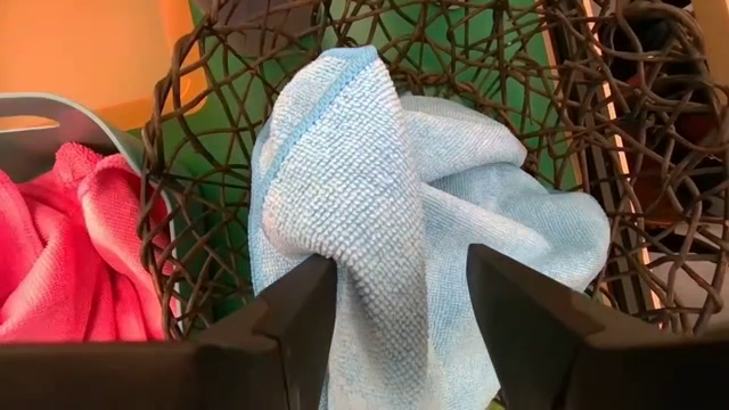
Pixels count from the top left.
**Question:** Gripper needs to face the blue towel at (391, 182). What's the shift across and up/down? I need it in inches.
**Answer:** 0.1 inches to the left / 1.0 inches up

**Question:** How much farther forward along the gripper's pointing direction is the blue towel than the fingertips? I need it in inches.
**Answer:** 0.3 inches

